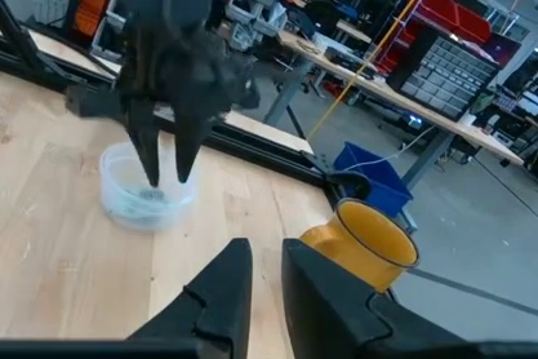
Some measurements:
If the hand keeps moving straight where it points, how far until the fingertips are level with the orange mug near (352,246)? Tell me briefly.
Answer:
299 mm along the approach axis.
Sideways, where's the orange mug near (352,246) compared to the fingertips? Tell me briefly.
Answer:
127 mm to the right or so.
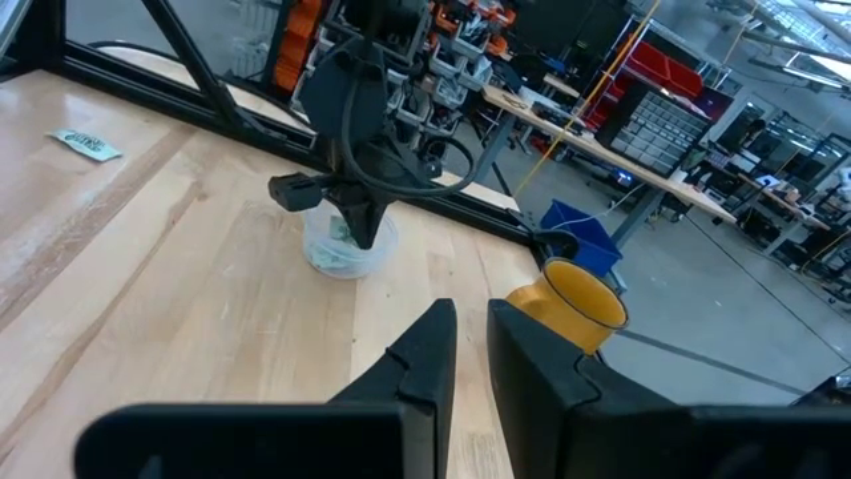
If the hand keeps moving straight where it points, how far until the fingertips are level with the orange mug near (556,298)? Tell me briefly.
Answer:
304 mm along the approach axis.
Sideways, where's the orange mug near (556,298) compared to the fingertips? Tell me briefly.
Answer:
124 mm to the right or so.
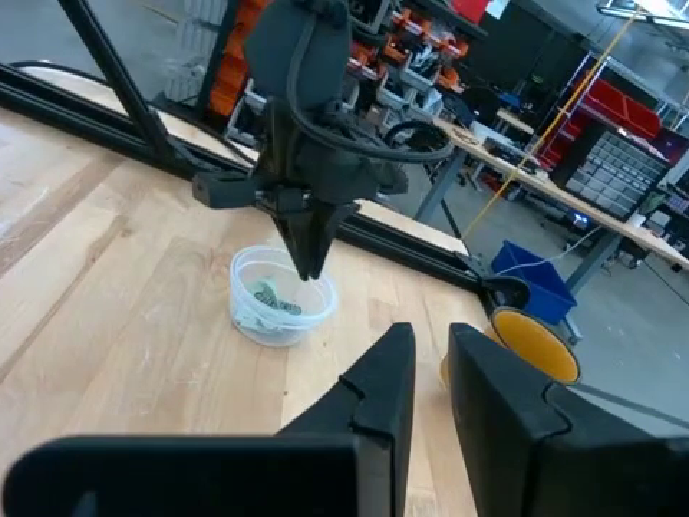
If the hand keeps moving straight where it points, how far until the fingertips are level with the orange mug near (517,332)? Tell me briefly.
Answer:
364 mm along the approach axis.
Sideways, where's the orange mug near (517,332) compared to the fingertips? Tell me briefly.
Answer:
138 mm to the right or so.
